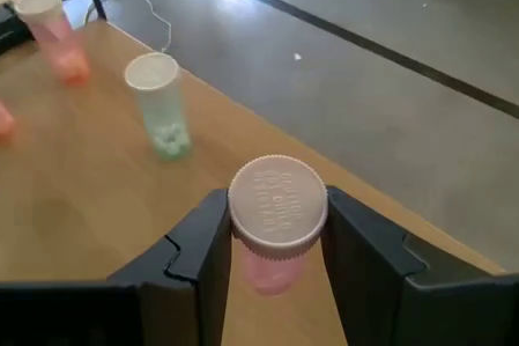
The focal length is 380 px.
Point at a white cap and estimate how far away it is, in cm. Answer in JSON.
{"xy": [277, 196], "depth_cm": 9.8}
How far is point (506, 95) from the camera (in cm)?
159.4
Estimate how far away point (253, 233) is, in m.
0.093
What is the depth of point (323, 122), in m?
1.542
